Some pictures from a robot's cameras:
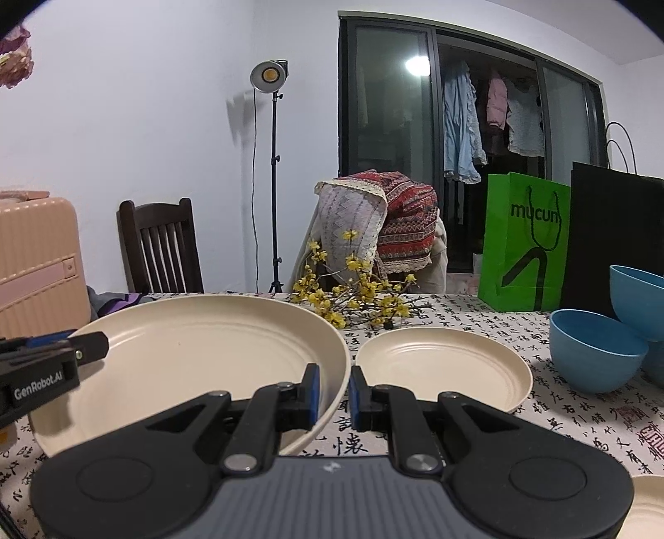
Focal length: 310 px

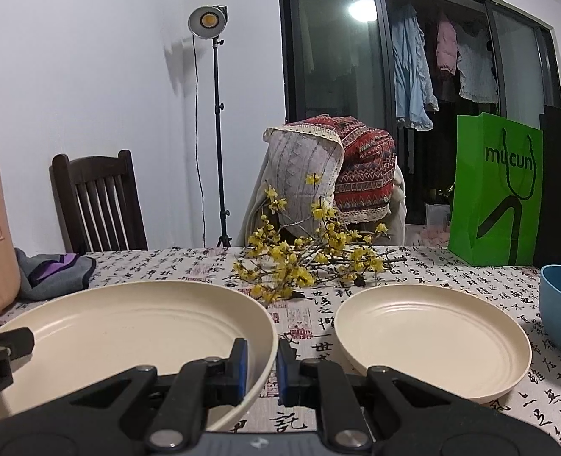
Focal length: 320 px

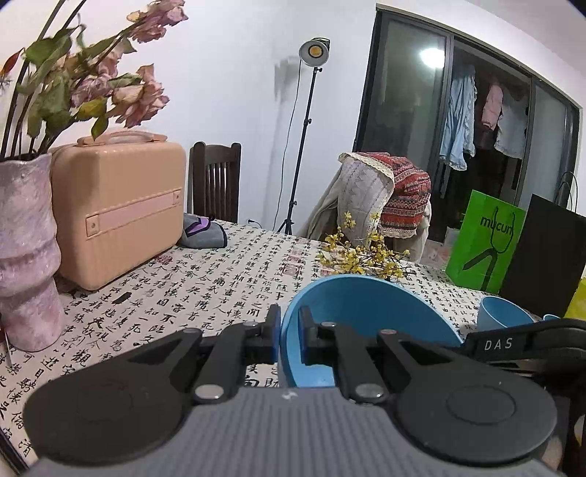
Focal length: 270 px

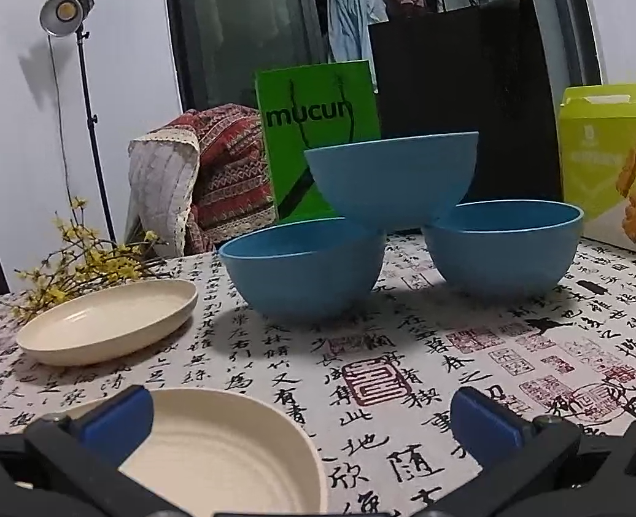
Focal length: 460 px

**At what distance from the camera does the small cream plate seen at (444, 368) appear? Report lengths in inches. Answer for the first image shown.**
14.3 in

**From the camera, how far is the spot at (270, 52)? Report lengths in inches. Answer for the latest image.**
84.5 in

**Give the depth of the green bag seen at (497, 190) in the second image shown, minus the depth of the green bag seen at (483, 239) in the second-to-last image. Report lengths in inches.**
-6.6 in

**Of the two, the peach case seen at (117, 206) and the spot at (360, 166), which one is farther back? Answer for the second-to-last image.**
the spot at (360, 166)

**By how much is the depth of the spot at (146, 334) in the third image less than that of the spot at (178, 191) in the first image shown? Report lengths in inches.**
28.1 in

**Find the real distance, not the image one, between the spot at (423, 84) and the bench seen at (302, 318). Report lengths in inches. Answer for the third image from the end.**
107.8 in

